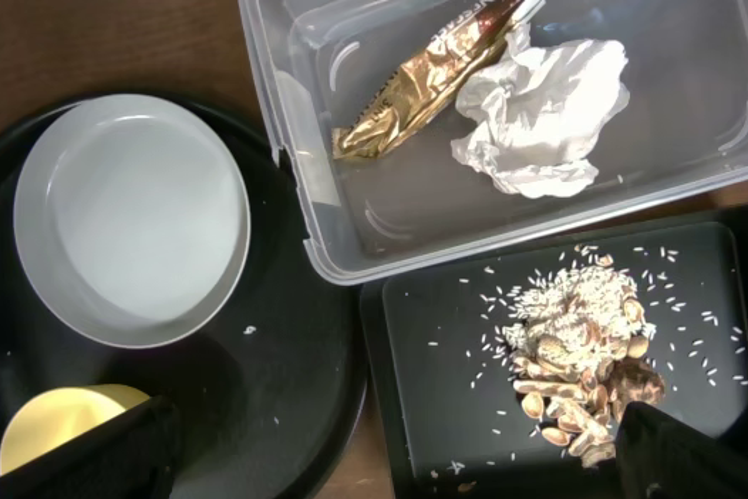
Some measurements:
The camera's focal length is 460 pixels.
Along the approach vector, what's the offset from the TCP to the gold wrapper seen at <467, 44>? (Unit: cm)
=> about 26.1 cm
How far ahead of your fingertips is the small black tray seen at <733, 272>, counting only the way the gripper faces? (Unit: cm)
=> about 21.3 cm
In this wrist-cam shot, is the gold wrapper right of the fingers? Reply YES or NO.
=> YES
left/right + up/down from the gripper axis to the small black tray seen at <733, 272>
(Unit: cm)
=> right: 23.2 cm; down: 7.1 cm
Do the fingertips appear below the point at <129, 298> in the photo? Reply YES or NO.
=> YES
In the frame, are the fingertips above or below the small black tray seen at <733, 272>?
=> below
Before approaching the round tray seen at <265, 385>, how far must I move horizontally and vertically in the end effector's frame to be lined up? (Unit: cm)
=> left: 10.1 cm; down: 16.7 cm
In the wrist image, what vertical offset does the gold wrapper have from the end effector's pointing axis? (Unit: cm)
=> up: 7.1 cm
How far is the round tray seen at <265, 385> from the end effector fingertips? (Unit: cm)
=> about 28.5 cm
